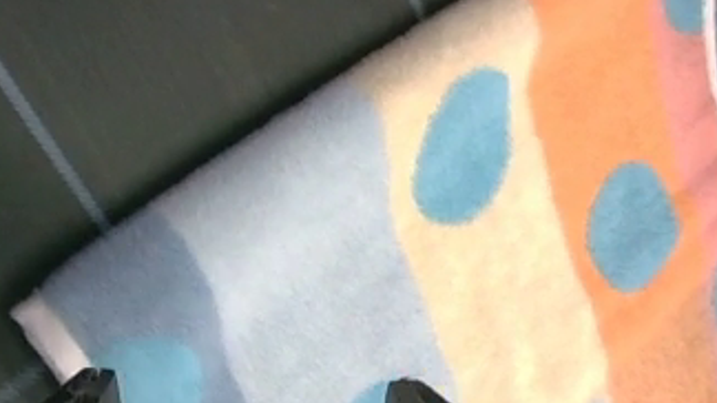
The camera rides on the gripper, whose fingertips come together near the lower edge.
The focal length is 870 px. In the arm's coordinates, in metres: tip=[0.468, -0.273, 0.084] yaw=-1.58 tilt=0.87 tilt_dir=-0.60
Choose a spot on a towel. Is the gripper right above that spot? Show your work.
Towel: at (496, 218)
Where the gripper would land: (116, 326)
Error right in the image: about 0.127 m
Error up in the image: about 0.016 m
Image right, in the arm's axes = (cos(yaw), sin(yaw)) = (cos(-1.58), sin(-1.58)) = (-0.009, -1.000)
Image up, in the arm's axes = (-sin(yaw), cos(yaw)) = (1.000, -0.009)
Move = error right * image right + error up * image up = 0.127 * (-0.009, -1.000) + 0.016 * (1.000, -0.009) = (0.015, -0.127) m
New position = tip + move = (0.468, -0.273) + (0.015, -0.127) = (0.483, -0.400) m
Length of the move = sqrt(0.015^2 + (-0.127)^2) = 0.128 m
Lined up (within 0.02 m)? 0.128 >= 0.02, so no
